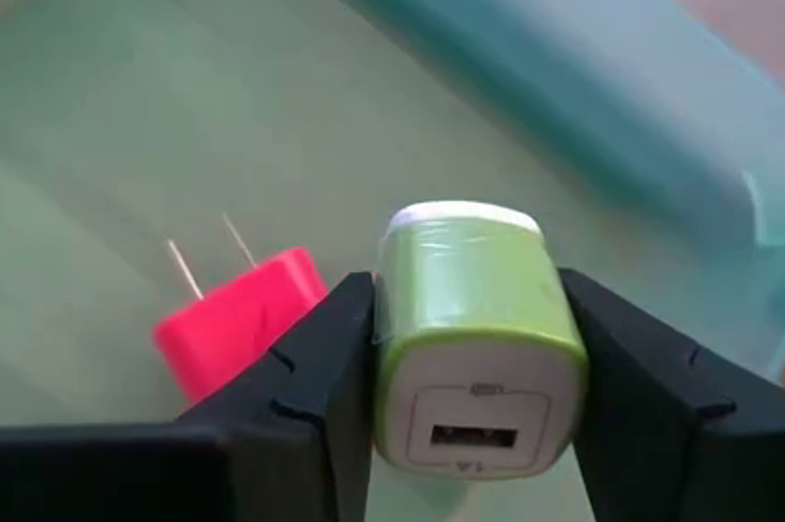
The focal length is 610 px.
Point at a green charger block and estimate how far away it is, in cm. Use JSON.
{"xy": [464, 344], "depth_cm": 7.9}
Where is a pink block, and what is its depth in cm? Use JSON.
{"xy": [248, 323], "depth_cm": 11.1}
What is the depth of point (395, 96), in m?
0.161
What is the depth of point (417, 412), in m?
0.083
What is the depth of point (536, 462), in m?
0.089
